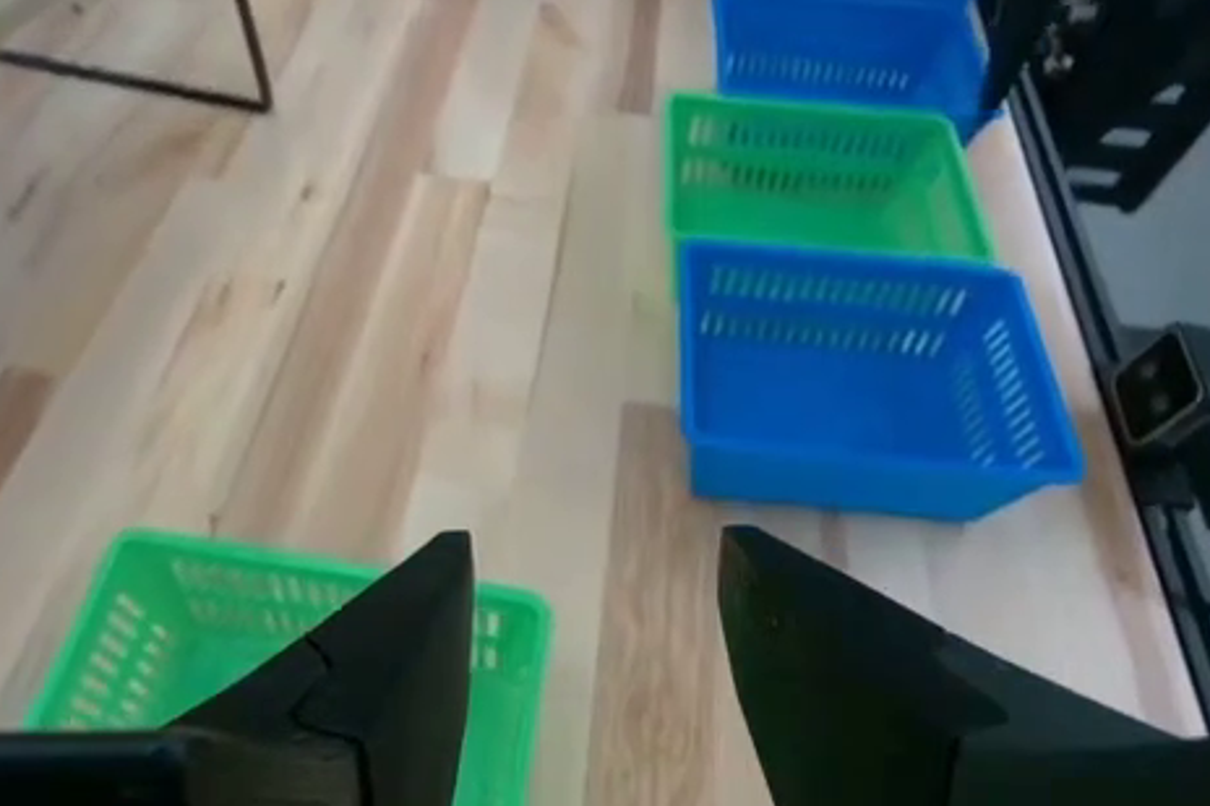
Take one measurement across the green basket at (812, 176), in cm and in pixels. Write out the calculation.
Real size: about 15.9 cm
Edges: (667, 164), (974, 188)
Apparent size = sqrt((974 - 667)^2 + (188 - 164)^2) = 308 px
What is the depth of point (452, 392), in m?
0.404
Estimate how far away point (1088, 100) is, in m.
0.718
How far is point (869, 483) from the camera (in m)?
0.345
